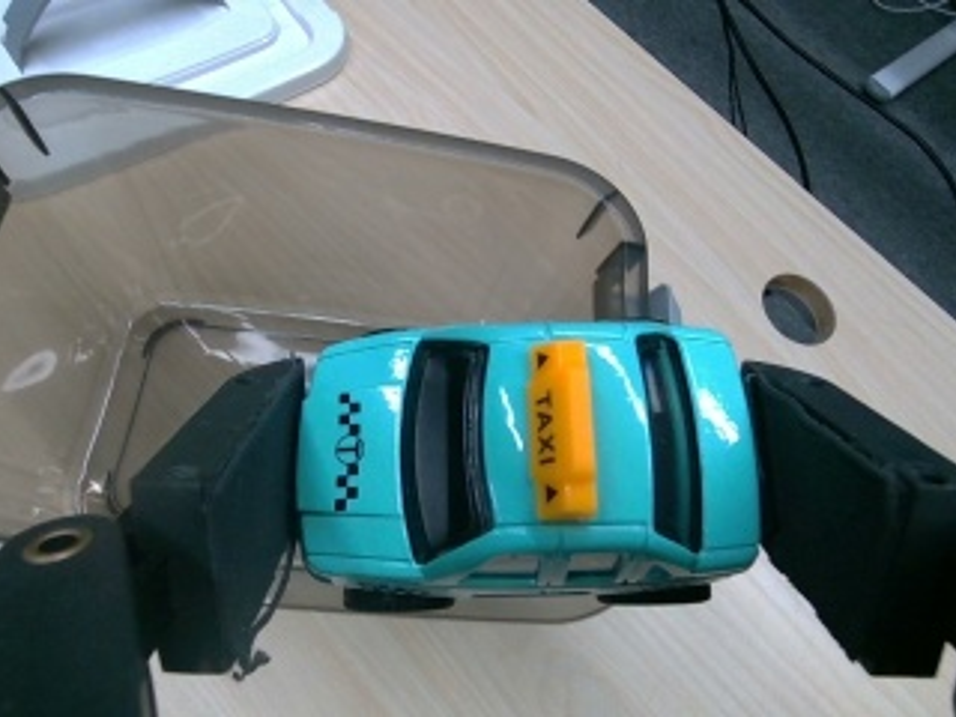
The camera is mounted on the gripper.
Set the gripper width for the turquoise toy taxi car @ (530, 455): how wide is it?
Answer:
approx. 1.3 inches
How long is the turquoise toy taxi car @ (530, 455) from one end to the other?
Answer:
approx. 2.3 inches
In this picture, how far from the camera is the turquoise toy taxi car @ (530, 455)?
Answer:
approx. 3.0 inches
